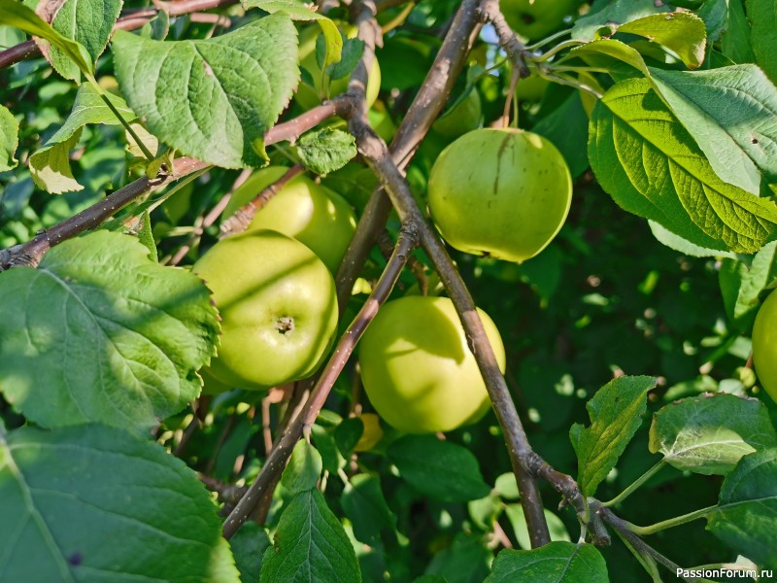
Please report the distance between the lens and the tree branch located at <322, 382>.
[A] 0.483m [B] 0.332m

A

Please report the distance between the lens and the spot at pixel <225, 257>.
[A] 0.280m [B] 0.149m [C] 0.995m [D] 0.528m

D

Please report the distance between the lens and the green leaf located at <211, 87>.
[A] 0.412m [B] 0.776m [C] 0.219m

A

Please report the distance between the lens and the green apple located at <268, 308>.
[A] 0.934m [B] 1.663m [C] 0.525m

C

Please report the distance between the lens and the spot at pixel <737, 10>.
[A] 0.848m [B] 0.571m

B

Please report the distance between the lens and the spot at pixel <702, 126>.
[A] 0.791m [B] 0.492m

B

